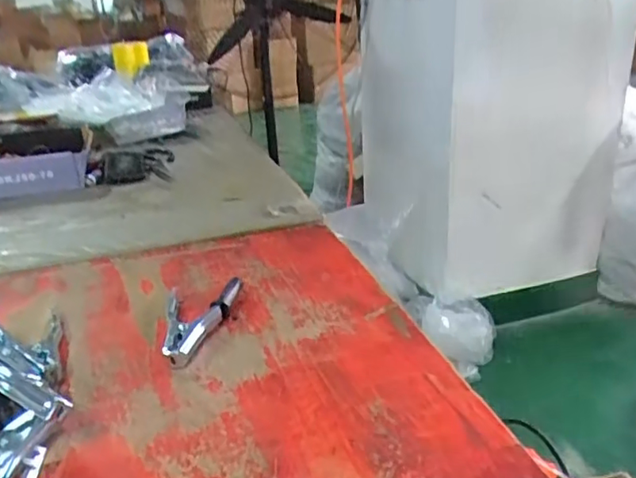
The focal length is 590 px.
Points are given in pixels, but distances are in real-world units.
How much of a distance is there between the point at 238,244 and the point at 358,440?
0.45m

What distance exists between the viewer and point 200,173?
46.61 inches

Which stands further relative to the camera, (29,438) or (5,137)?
(5,137)

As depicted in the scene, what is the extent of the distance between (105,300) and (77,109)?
3.198ft

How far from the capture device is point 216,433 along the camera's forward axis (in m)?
0.48

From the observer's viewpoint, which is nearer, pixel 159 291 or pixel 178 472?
pixel 178 472

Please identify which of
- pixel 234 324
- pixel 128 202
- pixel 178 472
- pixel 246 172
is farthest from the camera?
pixel 246 172

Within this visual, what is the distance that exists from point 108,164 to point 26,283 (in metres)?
0.46

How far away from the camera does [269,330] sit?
0.62 m

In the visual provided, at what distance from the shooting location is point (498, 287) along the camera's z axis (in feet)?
7.26

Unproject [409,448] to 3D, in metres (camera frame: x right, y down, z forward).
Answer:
(0.071, 0.162, 0.454)

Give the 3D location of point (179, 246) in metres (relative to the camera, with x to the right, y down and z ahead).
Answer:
(-0.201, 0.011, 0.851)

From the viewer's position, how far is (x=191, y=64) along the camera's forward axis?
2198 mm

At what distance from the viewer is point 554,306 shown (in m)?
2.13

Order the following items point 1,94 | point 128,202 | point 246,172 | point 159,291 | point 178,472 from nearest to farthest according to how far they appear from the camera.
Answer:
point 178,472
point 159,291
point 128,202
point 246,172
point 1,94

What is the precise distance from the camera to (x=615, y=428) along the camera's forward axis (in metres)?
1.70

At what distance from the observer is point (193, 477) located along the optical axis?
438 mm

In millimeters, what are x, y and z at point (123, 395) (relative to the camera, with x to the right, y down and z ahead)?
(-178, 143, 536)

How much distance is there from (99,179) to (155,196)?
0.535ft

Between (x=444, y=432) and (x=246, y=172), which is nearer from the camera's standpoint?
(x=444, y=432)

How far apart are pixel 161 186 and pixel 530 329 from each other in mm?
1473

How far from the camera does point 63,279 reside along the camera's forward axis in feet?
2.49

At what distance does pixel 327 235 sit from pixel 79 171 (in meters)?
0.53
